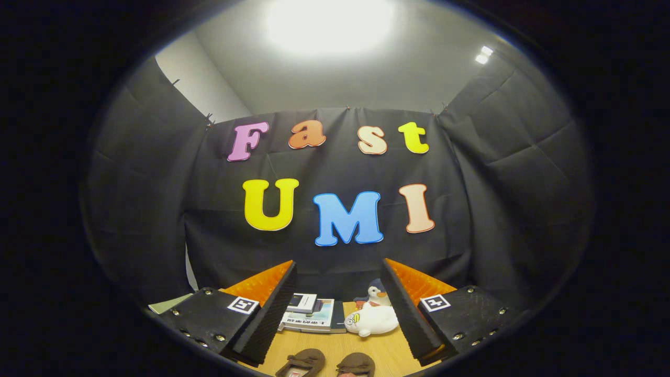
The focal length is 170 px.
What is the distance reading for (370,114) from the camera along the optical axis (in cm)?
104.4

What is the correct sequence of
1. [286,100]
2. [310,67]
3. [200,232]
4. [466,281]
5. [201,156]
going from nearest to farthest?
1. [466,281]
2. [200,232]
3. [201,156]
4. [310,67]
5. [286,100]

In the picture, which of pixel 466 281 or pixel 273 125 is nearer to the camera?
pixel 466 281

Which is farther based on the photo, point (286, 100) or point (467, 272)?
point (286, 100)

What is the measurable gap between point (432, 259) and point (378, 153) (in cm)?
74.7

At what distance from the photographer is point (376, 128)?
99.8 centimetres

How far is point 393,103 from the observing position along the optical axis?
229.1cm

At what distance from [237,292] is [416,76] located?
278.8 centimetres

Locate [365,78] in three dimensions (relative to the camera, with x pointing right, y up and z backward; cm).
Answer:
(35.7, 188.9, -186.6)

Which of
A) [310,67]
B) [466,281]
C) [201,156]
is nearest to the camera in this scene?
[466,281]

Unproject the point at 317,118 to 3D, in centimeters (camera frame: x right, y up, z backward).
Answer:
(-14.8, 58.3, -103.3)

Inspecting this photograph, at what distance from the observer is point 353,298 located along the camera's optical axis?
2.457 ft

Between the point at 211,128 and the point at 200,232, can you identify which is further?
the point at 211,128

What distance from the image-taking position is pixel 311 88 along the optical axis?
2.10 meters

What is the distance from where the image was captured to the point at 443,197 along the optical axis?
84.3cm

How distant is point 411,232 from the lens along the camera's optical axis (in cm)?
81.8

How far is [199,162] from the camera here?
92.0cm

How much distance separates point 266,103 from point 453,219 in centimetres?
314.8

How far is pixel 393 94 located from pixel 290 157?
7.155 ft

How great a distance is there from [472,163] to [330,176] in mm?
847

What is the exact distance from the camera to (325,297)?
2.472 ft

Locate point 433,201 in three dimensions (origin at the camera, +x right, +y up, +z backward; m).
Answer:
(0.517, -0.039, -0.853)

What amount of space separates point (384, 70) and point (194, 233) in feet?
9.39
